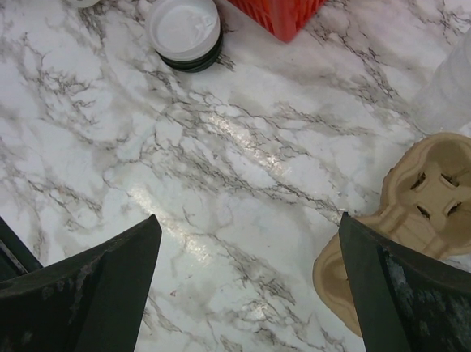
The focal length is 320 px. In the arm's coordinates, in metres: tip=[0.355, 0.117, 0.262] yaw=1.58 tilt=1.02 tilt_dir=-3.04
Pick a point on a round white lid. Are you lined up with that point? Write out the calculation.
Round white lid: at (182, 19)
Where the gripper would land if it went straight down: (286, 228)
Error right in the image ≈ -0.123 m
Error up in the image ≈ 0.264 m
Image right, in the arm's axes = (cos(yaw), sin(yaw)) = (cos(1.58), sin(1.58)) = (-0.009, 1.000)
Image up, in the arm's axes = (-sin(yaw), cos(yaw)) = (-1.000, -0.009)
Move = error right * image right + error up * image up = -0.123 * (-0.009, 1.000) + 0.264 * (-1.000, -0.009) = (-0.263, -0.125) m
Goal = tip + move = (0.355, 0.117) + (-0.263, -0.125) = (0.092, -0.008) m
Length of the move = sqrt((-0.263)^2 + (-0.125)^2) = 0.291 m
Lined up (within 0.02 m)? 0.291 >= 0.02, so no
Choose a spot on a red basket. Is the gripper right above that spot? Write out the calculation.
Red basket: at (281, 10)
Where the gripper would land if it went straight down: (286, 228)
Error right in the image ≈ 0.007 m
Error up in the image ≈ 0.225 m
Image right, in the arm's axes = (cos(yaw), sin(yaw)) = (cos(1.58), sin(1.58)) = (-0.009, 1.000)
Image up, in the arm's axes = (-sin(yaw), cos(yaw)) = (-1.000, -0.009)
Move = error right * image right + error up * image up = 0.007 * (-0.009, 1.000) + 0.225 * (-1.000, -0.009) = (-0.225, 0.005) m
Goal = tip + move = (0.355, 0.117) + (-0.225, 0.005) = (0.130, 0.122) m
Length of the move = sqrt((-0.225)^2 + 0.005^2) = 0.225 m
Lined up (within 0.02 m)? 0.225 >= 0.02, so no
